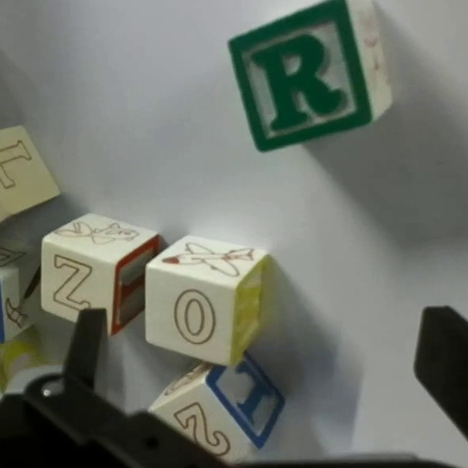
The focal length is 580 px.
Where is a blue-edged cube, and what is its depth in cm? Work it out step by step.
Position in the image: (228, 409)
Endpoints: (186, 375), (270, 432)
Size in the image = sqrt((270 - 186)^2 + (432 - 375)^2) = 102 px
Physical size: about 3.4 cm
Depth = focal length * physical size / size in the image = 580 * 3.4 / 102 = 19.3 cm
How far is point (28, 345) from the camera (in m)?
0.262
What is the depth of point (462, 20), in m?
0.147
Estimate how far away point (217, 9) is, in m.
0.177
